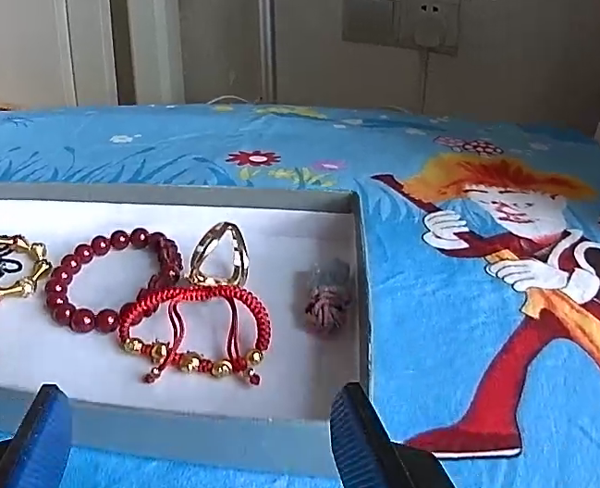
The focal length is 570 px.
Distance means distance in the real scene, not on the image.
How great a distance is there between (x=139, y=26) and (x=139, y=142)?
0.442m

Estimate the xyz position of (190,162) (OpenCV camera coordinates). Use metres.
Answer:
(-0.085, -0.064, 0.439)

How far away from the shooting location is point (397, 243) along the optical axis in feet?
1.117

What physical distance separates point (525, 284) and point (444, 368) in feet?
0.298

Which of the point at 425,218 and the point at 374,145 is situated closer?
the point at 425,218

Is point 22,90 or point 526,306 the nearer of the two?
point 526,306

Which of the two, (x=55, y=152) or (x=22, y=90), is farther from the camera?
(x=22, y=90)

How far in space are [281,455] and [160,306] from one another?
0.374 ft

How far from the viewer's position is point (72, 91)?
934mm

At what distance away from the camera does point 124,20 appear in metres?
0.873

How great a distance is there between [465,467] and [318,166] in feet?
0.926

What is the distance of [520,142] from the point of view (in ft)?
1.692

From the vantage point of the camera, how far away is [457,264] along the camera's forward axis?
1.060ft

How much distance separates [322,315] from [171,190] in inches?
5.05

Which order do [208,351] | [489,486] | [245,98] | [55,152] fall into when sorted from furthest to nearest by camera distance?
[245,98] → [55,152] → [208,351] → [489,486]

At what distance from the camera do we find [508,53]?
770 mm

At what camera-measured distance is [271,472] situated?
7.68 inches

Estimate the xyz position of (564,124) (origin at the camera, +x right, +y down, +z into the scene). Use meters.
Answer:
(0.407, -0.179, 0.790)

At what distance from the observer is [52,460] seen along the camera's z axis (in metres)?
0.094

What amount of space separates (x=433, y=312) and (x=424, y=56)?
62.0 cm

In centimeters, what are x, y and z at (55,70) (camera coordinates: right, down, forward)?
(-42.9, -31.5, 92.1)

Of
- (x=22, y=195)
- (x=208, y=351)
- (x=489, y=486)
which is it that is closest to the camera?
(x=489, y=486)

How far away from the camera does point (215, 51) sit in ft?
2.901
